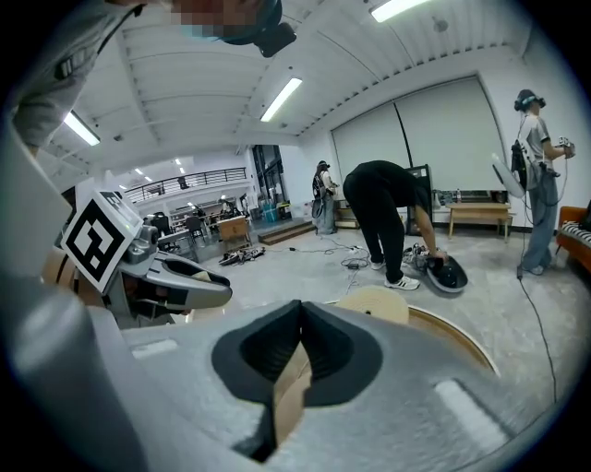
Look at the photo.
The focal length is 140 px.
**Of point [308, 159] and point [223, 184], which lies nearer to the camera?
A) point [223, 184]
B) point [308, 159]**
B) point [308, 159]

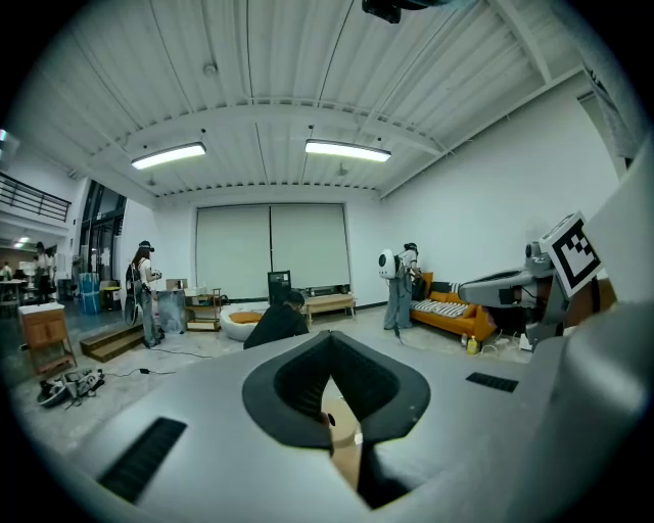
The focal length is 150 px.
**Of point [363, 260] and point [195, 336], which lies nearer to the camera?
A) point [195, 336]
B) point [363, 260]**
A) point [195, 336]

